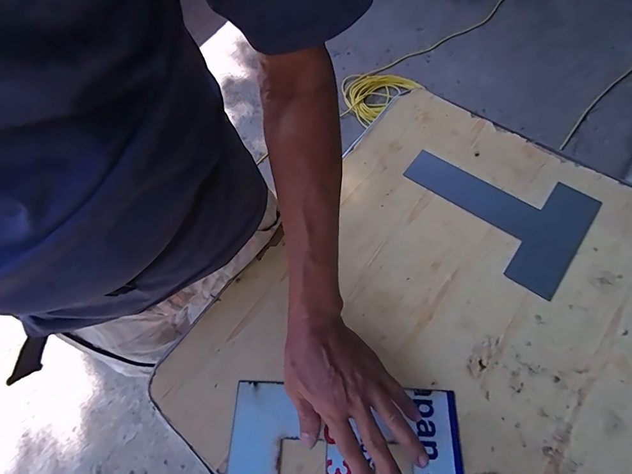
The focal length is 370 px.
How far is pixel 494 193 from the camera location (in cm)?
53.6

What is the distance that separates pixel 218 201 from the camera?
0.343m

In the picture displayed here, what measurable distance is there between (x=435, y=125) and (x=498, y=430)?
439mm

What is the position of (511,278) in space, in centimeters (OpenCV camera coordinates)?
(25.6, 5.4, 47.8)

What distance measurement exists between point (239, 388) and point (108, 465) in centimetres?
95.0

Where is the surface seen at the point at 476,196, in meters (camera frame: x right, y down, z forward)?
(0.232, -0.059, 0.532)

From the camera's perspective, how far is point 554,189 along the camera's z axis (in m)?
0.533

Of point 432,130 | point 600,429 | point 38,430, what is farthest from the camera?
point 38,430

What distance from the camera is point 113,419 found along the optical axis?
1114mm

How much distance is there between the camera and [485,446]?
15.51 inches

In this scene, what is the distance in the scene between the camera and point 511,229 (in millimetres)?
506

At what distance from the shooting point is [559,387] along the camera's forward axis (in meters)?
0.414

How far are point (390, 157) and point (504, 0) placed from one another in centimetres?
202.1

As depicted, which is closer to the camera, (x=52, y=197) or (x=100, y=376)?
(x=52, y=197)

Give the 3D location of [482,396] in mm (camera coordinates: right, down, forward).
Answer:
(189, 180, 415)

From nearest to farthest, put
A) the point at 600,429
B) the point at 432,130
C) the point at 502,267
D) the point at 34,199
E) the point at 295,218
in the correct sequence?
1. the point at 34,199
2. the point at 295,218
3. the point at 600,429
4. the point at 502,267
5. the point at 432,130

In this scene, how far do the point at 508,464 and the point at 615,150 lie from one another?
5.028 feet

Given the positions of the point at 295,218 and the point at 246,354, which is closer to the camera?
the point at 295,218

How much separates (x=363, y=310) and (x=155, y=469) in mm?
965

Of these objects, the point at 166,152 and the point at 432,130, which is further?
the point at 432,130

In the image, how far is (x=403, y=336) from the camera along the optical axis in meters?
0.450

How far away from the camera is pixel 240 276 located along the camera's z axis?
491 mm

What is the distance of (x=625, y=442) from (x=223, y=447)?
428 millimetres
